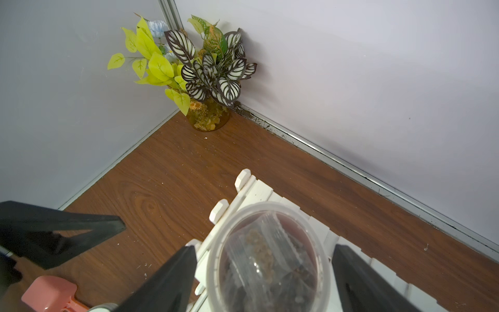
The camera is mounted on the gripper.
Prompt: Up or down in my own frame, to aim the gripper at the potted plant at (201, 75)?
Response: For pointing at the potted plant at (201, 75), the required vertical shift in gripper coordinates is up.

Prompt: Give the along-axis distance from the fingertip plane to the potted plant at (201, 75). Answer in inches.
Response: Measured along the approach axis, the fingertips are short of the potted plant at (201, 75) by 12.6 in.

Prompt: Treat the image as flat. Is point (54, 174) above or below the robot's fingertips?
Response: Point (54, 174) appears above the robot's fingertips in the image.

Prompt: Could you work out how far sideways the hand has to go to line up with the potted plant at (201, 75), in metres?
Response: For the fingers to line up with the potted plant at (201, 75), the hand should shift 0.122 m left.

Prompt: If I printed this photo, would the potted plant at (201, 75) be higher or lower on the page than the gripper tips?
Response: In the photo, the potted plant at (201, 75) appears higher than the gripper tips.

